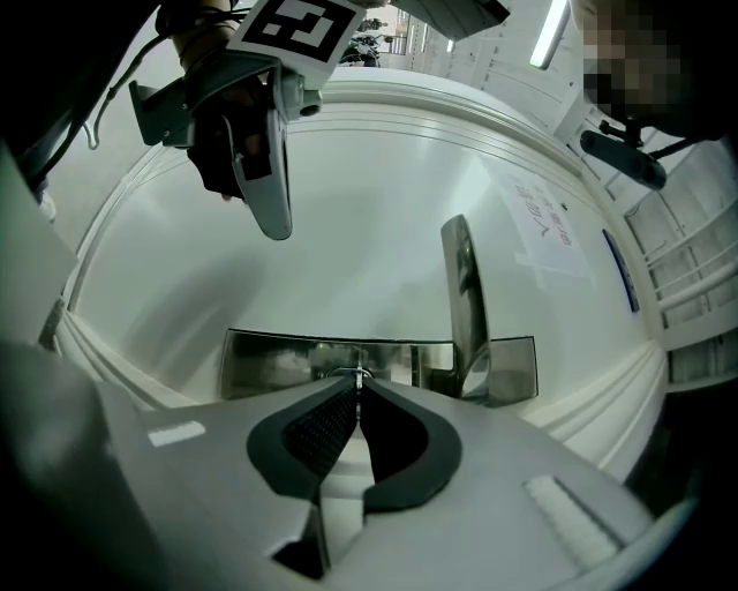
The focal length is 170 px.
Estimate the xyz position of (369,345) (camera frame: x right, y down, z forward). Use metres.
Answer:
(0.002, 0.047, 0.148)

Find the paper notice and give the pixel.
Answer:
[542, 219]

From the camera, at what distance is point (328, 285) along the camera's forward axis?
0.170m

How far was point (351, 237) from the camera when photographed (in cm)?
19.2

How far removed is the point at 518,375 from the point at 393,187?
0.282m

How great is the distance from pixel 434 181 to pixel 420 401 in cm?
29.3

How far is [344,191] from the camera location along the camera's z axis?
22.1 cm

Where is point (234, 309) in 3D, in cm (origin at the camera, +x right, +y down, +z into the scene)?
(-13.8, 1.9, 15.5)

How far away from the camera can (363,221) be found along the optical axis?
0.202 m

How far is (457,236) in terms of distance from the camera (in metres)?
0.114

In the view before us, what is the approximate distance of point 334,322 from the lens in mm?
157

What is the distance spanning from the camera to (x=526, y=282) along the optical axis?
18.3 cm

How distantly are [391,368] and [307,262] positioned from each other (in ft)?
0.438

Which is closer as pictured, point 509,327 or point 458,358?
point 458,358

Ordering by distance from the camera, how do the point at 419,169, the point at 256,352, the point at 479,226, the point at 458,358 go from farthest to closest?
the point at 419,169
the point at 479,226
the point at 256,352
the point at 458,358

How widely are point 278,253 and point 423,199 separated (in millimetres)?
204

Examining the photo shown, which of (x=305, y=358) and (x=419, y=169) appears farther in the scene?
(x=419, y=169)

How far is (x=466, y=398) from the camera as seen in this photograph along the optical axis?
84 millimetres
